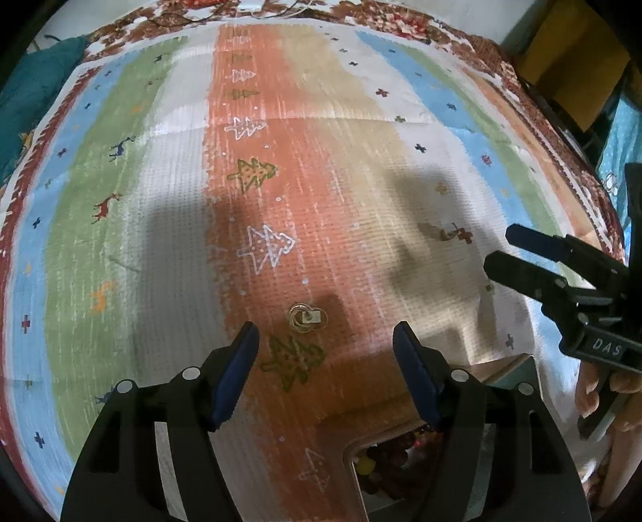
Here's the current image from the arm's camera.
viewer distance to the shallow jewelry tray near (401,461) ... 118 mm
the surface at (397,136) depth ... 252 mm
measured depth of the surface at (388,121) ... 260 mm
